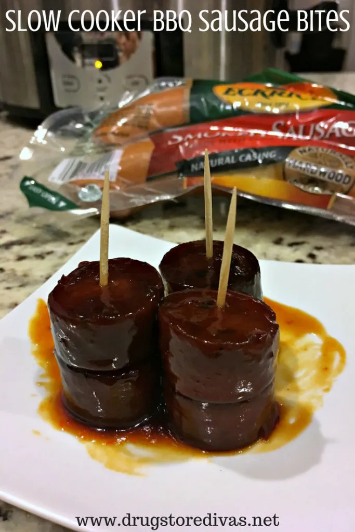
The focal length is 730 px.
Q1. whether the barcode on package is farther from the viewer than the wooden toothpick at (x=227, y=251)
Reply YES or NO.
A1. YES

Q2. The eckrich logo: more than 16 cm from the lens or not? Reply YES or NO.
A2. YES

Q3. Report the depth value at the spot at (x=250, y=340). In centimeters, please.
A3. 20.8 cm, roughly.

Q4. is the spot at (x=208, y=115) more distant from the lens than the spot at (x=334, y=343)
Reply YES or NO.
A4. YES

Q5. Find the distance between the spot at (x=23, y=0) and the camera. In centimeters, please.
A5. 36.1 cm, roughly.

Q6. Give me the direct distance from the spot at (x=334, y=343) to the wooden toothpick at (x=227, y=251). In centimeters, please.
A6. 6.1 cm or so.

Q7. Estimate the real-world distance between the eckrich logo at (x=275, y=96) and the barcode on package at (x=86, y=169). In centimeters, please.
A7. Around 9.3 cm.

